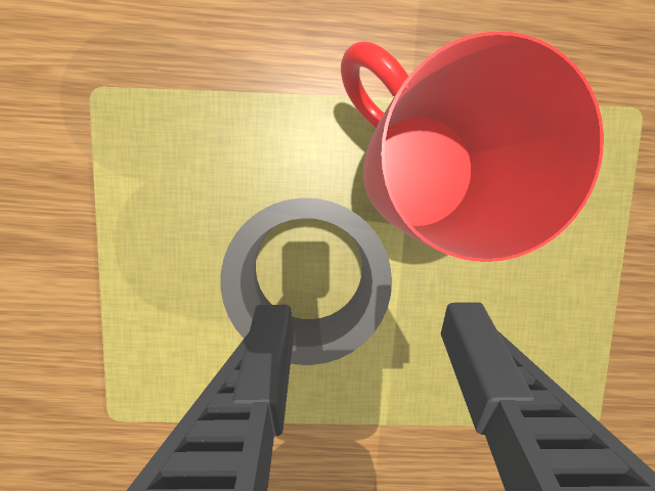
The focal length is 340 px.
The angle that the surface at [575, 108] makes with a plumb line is 0°.
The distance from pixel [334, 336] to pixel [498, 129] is 154 mm.
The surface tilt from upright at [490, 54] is 1°.
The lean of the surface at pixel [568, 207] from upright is 0°.
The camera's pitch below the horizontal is 82°.
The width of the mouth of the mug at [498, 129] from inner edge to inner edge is 85 mm.
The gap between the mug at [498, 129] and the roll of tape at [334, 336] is 9 mm.
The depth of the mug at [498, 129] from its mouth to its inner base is 102 mm.
